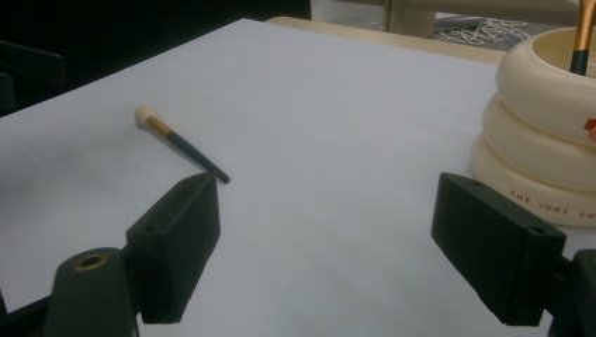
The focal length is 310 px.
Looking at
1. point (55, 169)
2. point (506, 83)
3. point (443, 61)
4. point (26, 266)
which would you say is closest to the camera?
point (506, 83)

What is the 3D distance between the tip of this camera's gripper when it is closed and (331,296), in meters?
0.105

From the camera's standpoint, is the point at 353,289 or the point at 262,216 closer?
the point at 353,289

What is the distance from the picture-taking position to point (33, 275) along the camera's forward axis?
22.4 cm

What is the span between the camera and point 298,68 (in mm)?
429

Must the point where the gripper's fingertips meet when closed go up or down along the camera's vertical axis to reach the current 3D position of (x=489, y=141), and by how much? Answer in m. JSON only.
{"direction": "up", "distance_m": 0.026}

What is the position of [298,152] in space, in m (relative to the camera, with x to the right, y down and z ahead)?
(0.001, -0.015, 0.293)

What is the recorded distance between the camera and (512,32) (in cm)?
198.8

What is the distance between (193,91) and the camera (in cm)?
41.3

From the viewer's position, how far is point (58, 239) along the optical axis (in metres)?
0.247

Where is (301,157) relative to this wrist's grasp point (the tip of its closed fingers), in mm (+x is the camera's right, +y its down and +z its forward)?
(-5, -16, 175)

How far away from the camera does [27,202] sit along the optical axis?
285mm

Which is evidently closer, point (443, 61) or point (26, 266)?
point (26, 266)

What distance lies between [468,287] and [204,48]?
51.4 centimetres

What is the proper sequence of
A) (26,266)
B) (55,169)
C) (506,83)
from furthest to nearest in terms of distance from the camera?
1. (55,169)
2. (26,266)
3. (506,83)

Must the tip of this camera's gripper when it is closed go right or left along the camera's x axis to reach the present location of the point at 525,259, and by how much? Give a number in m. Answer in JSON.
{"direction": "right", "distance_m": 0.041}

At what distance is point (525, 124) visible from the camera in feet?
0.600

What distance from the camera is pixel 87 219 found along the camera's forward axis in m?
0.260

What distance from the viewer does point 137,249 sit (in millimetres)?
65

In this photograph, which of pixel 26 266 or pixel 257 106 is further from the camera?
pixel 257 106

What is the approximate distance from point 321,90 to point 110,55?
64.9cm

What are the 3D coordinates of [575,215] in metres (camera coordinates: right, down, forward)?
(0.170, 0.029, 0.186)

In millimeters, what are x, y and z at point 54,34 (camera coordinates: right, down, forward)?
(-521, -287, 649)

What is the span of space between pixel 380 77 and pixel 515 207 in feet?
1.095

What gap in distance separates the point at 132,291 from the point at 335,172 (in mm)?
215

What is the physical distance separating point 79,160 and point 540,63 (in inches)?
15.95

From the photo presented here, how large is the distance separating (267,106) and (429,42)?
311 mm
